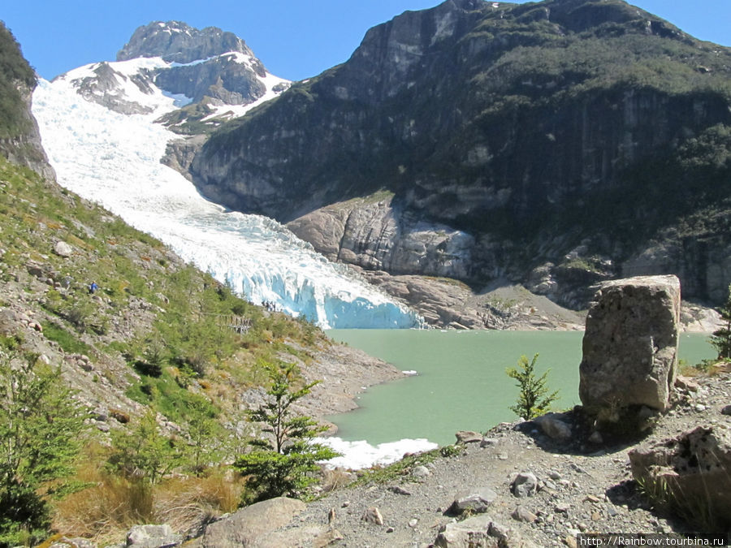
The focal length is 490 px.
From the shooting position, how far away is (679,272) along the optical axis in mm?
78062

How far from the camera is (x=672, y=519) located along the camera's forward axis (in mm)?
3646

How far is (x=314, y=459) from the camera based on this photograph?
558 cm

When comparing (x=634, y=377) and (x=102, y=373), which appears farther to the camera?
(x=102, y=373)

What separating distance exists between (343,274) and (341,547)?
75.4m

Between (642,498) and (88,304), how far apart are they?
39.7 feet

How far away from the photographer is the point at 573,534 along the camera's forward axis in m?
3.60

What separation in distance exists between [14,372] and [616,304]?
6500 mm

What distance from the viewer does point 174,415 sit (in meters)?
11.0

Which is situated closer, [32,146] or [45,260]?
[45,260]

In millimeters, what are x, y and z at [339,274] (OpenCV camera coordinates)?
(-3977, 0, 76438)

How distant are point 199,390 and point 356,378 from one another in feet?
35.5

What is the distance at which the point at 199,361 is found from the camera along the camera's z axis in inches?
567

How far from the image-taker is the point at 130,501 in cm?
503

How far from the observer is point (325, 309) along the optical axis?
65375 mm

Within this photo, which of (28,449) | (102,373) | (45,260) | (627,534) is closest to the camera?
(627,534)

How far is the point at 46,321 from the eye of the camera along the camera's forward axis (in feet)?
35.5

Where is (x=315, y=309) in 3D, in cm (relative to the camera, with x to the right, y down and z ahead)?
(-652, 466, 6419)

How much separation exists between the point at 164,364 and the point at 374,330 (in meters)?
52.6

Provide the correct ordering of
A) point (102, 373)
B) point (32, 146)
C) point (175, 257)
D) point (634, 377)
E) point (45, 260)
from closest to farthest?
point (634, 377) < point (102, 373) < point (45, 260) < point (175, 257) < point (32, 146)

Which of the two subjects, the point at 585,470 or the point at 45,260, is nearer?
the point at 585,470

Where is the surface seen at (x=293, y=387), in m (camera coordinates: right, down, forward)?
(-2.70, 4.28, 18.50)

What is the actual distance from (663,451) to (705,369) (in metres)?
4.65
